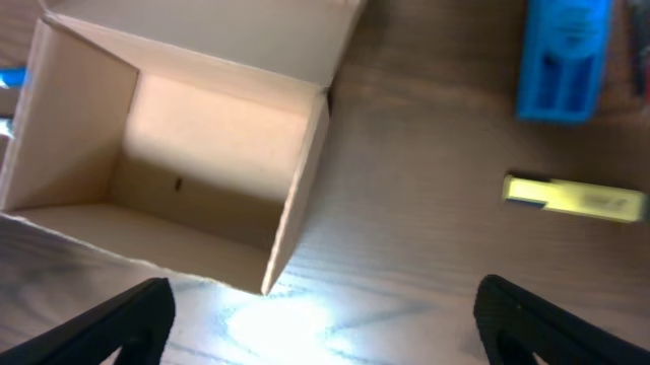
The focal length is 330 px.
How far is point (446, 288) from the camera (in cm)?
29.7
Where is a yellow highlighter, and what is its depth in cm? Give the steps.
Location: (561, 196)
Edges: (573, 212), (577, 182)
Span in the image = √((577 − 573)² + (212 − 182)²) = 30 px
Real span ≈ 2.6 cm
Distance from the camera = focal length × real span ÷ span in the image = 330 × 2.6 ÷ 30 = 28.6 cm
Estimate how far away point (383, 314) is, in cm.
30.1
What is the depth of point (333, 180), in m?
0.302
